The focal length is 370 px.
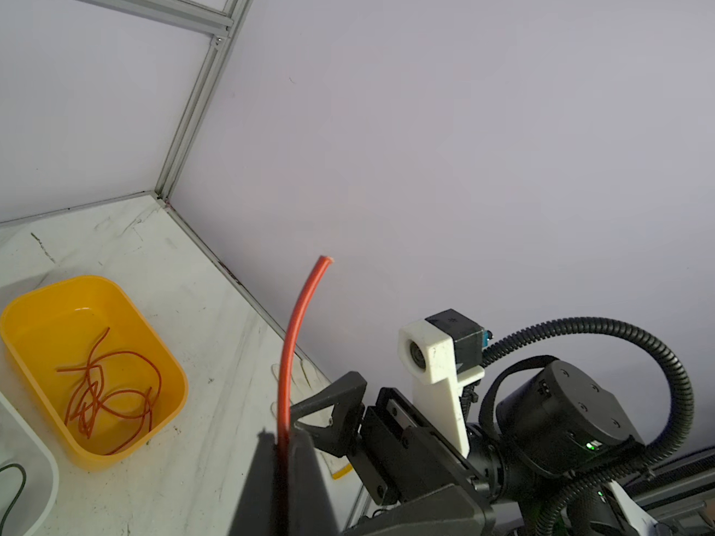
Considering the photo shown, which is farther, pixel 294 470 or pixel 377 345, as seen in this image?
pixel 377 345

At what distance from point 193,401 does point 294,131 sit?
1.598 feet

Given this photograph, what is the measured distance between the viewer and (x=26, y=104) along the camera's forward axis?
436 mm

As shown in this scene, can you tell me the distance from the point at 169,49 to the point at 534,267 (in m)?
0.70

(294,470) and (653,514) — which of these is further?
(653,514)

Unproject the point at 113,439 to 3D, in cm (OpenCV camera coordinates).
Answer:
(-32.4, 21.3, 44.8)

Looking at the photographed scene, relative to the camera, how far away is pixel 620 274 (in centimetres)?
61.2

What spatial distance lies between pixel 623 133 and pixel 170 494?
0.74 meters

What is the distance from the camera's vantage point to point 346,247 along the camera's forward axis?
74.0 centimetres

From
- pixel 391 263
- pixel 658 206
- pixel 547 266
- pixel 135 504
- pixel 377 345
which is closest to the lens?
pixel 135 504

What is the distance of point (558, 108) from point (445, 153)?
153 millimetres

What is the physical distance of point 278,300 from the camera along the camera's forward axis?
0.84 meters

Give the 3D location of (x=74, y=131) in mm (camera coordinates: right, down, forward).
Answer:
(-474, -214, 531)

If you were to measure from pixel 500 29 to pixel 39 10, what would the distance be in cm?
61.3

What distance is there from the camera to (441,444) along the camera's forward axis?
27.7 centimetres

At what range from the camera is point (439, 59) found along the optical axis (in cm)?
58.3

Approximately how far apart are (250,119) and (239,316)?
0.38m

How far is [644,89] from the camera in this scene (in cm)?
53.0

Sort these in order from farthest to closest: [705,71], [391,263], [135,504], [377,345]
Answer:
[377,345] → [391,263] → [705,71] → [135,504]

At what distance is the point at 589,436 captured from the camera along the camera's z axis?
0.28 m

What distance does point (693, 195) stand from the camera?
1.824ft

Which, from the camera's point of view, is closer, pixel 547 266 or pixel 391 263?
pixel 547 266

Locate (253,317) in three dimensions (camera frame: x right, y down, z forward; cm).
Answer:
(-22.3, 9.6, 75.4)
